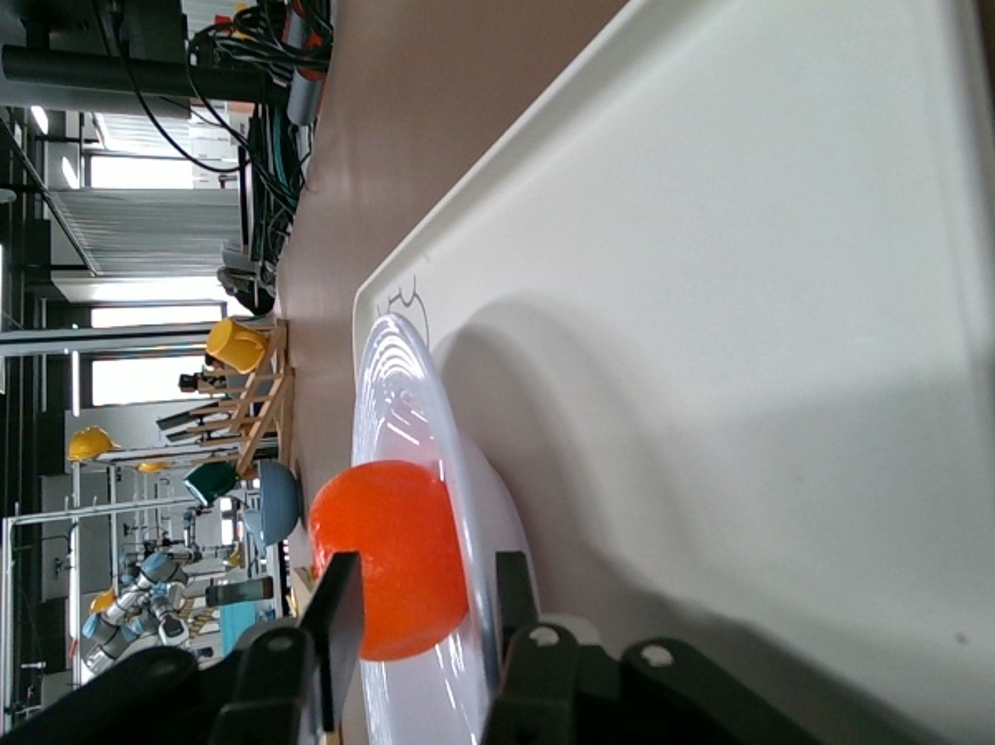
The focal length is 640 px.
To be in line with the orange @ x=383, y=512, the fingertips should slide 17 millimetres to the left.
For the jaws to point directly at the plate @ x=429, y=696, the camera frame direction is down.
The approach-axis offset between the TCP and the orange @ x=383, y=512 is 50 millimetres.
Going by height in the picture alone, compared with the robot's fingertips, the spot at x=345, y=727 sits lower.
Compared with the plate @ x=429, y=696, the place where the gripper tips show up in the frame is higher.
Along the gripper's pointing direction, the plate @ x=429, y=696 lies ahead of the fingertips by 97 millimetres.
